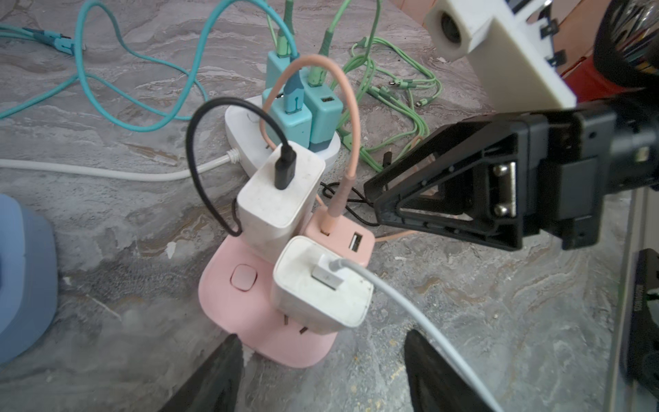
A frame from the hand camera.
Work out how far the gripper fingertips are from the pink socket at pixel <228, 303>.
~0.081 m
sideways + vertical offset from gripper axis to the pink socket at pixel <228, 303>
0.059 m to the left, then 0.028 m down
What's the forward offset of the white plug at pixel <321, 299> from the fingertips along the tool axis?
~0.015 m
